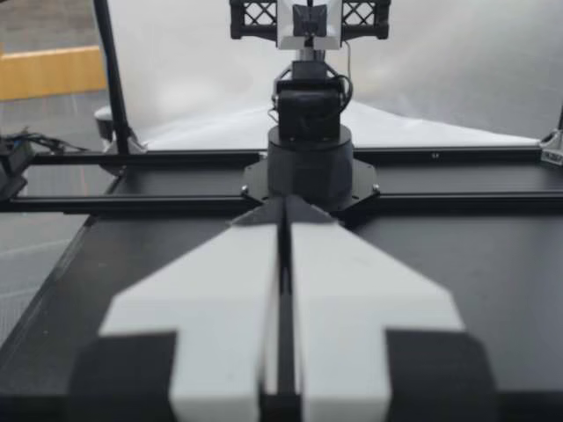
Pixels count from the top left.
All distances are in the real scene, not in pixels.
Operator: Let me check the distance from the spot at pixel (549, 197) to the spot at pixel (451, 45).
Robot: 452 millimeters.
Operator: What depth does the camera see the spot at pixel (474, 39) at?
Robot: 1025 millimeters.
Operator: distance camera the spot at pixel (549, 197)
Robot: 712 millimeters.
